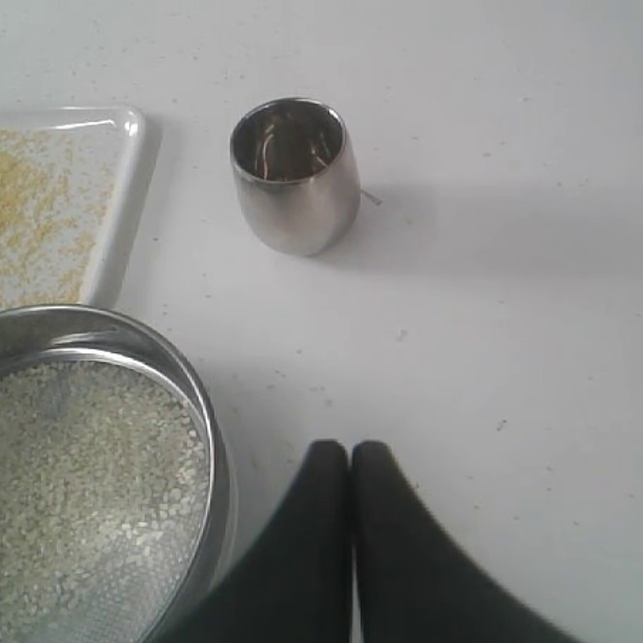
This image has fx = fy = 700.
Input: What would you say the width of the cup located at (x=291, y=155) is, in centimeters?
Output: Approximately 6.9 cm.
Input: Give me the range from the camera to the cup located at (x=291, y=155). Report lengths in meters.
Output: Close to 0.440 m.
